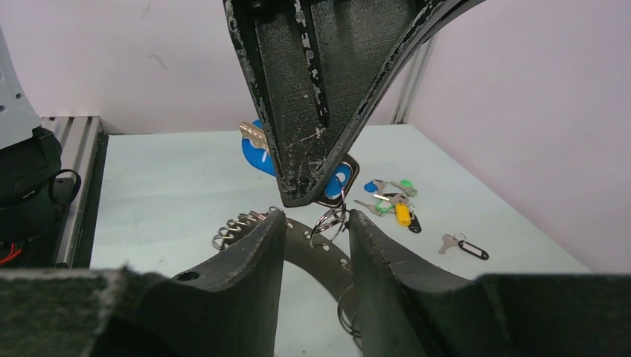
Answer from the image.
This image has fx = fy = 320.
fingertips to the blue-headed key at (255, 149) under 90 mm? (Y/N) Y.
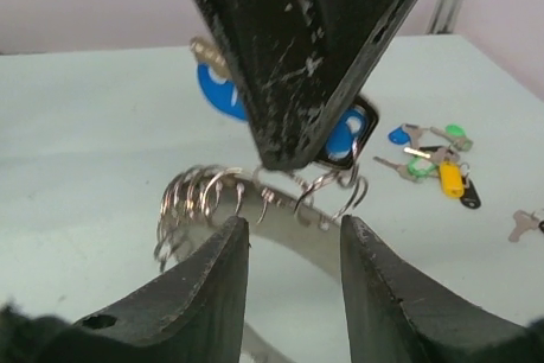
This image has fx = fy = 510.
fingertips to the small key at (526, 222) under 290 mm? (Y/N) N.
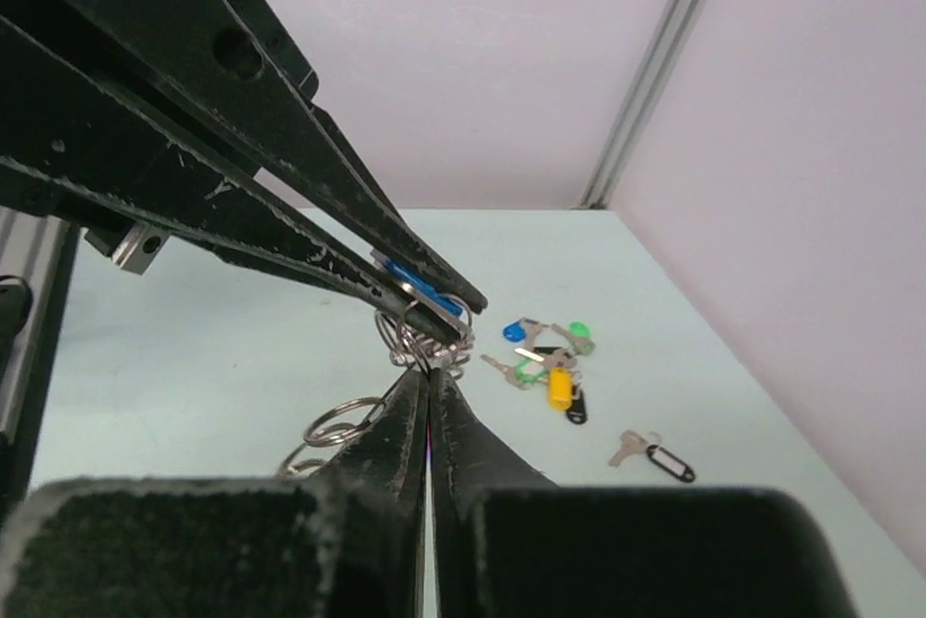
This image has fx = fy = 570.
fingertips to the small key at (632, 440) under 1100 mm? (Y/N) Y.
